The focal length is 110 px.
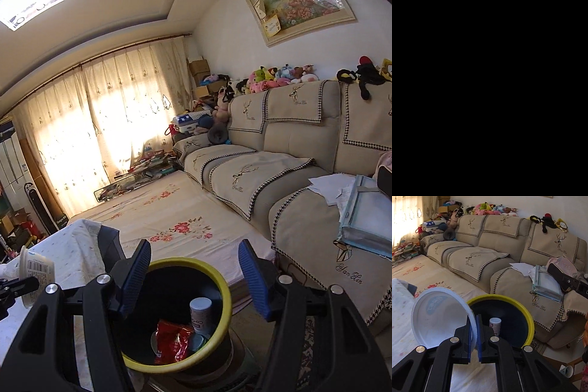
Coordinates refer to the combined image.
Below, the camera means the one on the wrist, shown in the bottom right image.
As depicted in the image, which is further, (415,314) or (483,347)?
(415,314)

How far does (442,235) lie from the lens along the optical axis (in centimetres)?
169.3

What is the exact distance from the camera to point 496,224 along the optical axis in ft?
4.332

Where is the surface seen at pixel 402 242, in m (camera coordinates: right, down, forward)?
(-1.948, -1.209, 1.684)

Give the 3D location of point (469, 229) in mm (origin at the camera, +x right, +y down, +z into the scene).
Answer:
(-314, -1106, 1611)

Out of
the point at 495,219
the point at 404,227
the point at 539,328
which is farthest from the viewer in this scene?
the point at 404,227

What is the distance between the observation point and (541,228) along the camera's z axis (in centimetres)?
102.1

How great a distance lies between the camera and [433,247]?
1493 mm

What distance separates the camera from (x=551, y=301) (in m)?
0.719

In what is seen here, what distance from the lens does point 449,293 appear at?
0.326ft

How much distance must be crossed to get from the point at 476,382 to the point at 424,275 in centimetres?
150.7

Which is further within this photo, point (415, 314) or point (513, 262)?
point (513, 262)

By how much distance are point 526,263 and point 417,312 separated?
1168 mm

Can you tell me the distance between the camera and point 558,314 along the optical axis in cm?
68.0

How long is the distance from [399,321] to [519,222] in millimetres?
1507

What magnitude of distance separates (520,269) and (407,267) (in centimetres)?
179.5

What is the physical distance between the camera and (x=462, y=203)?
66.84 inches

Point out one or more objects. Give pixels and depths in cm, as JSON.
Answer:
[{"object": "yellow-rimmed bin", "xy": [508, 300], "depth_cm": 38.6}]
